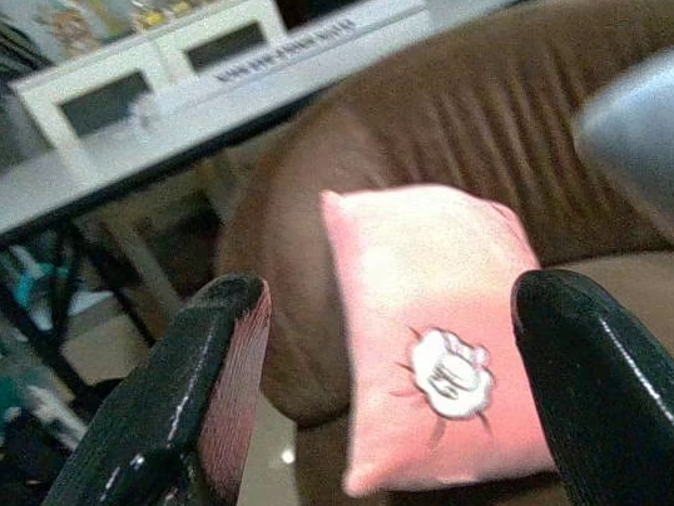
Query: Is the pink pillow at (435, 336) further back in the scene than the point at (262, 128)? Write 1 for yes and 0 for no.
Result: 0
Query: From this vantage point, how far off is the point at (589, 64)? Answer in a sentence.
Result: The range from the camera to the point at (589, 64) is 71.8 cm.
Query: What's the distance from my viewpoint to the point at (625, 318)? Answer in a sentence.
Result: The range from the camera to the point at (625, 318) is 7.4 cm.
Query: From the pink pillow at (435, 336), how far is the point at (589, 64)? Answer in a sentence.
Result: The straight-line distance between the pink pillow at (435, 336) and the point at (589, 64) is 49.9 cm.
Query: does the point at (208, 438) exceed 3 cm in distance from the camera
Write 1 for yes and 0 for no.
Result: 1
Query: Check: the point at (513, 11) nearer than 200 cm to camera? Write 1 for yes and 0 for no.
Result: 1
